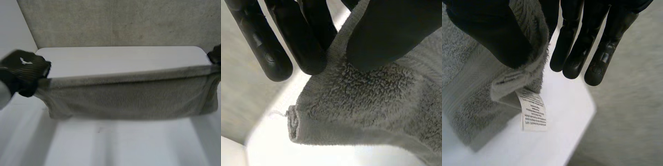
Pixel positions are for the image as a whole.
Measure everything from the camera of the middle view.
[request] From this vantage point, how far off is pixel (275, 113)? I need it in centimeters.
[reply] 75.3 centimeters
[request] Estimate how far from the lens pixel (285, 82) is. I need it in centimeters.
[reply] 80.9 centimeters
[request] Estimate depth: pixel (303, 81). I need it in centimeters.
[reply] 74.1 centimeters
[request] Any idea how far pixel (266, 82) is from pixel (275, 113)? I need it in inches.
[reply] 4.5 inches
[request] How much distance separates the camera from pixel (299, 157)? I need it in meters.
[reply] 0.541 meters
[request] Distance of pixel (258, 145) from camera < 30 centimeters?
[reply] no
